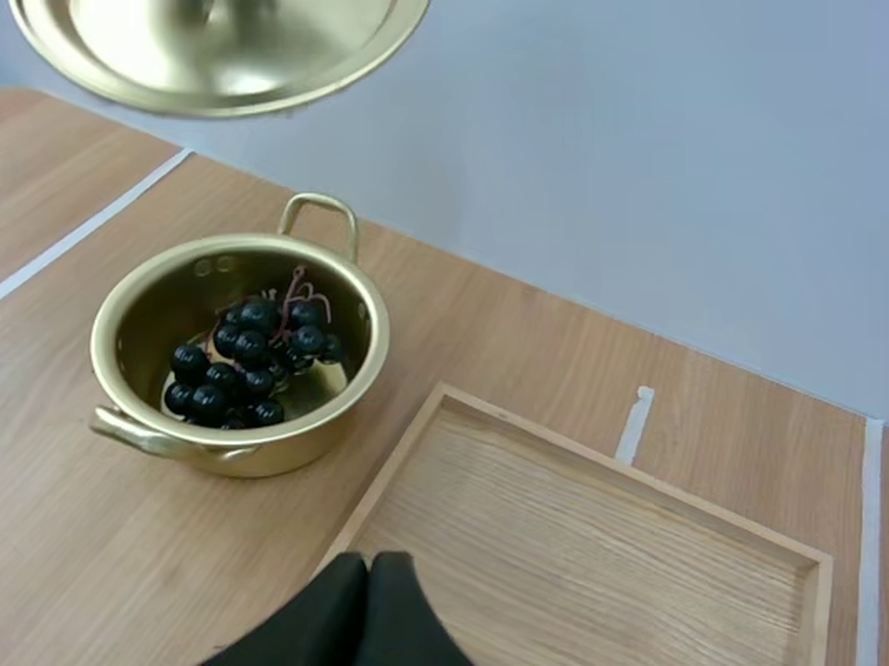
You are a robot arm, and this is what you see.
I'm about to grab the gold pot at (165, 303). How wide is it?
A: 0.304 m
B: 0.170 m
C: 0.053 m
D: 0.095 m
B: 0.170 m
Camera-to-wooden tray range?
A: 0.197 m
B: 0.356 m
B: 0.356 m
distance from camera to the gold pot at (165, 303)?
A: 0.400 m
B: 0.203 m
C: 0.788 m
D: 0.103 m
A: 0.400 m
